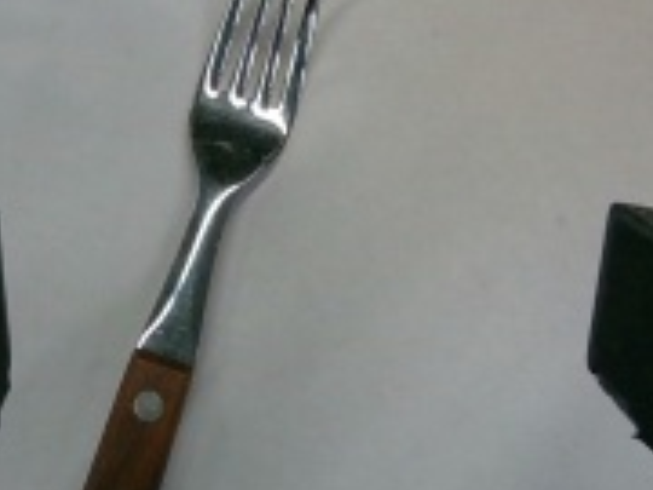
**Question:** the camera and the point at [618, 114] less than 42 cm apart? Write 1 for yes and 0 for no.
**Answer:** 1

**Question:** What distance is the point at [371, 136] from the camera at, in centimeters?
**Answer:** I'd estimate 19.0 cm.

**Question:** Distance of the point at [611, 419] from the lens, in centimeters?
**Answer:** That's 18.1 cm.

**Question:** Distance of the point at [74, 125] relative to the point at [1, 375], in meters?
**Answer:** About 0.097 m.

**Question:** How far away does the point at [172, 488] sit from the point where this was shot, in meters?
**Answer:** Somewhere near 0.157 m.

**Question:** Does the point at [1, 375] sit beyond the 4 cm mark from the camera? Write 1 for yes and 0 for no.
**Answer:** 1

